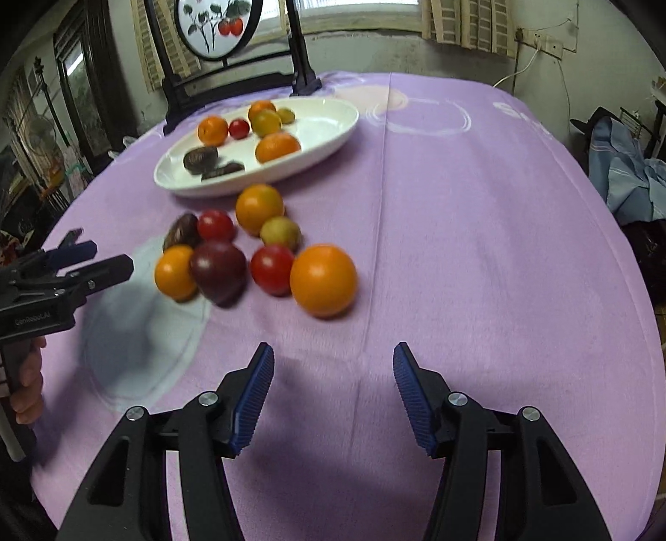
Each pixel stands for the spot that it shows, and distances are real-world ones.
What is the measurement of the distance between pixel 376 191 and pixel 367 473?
0.199m

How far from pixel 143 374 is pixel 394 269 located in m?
0.183

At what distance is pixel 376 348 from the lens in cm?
13.2

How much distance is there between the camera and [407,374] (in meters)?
0.094

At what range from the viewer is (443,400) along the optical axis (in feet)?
0.236

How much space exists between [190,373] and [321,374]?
3.20 inches

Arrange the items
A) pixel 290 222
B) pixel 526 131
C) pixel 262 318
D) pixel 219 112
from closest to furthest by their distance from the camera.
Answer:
pixel 262 318, pixel 290 222, pixel 526 131, pixel 219 112

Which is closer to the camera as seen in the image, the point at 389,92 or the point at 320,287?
the point at 320,287

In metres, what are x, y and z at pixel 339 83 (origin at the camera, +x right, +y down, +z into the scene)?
(0.013, -0.391, 0.450)

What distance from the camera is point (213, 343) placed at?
0.145m

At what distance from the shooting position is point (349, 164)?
0.244 m

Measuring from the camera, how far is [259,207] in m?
0.180

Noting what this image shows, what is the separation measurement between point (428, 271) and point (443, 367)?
0.061 metres

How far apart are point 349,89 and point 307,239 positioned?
1.227ft

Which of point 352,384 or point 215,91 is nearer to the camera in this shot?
point 352,384

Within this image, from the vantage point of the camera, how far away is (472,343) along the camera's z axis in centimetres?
12.3

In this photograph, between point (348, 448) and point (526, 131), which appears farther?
point (526, 131)

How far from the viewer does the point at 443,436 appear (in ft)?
0.196

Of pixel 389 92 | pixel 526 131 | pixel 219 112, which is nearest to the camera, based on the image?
pixel 526 131

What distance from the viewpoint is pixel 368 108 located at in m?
0.326

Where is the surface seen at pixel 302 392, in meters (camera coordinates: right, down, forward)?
(-0.015, 0.062, 0.123)

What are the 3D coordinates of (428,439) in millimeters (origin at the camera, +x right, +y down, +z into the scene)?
(29, 51, 64)

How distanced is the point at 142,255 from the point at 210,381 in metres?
0.161
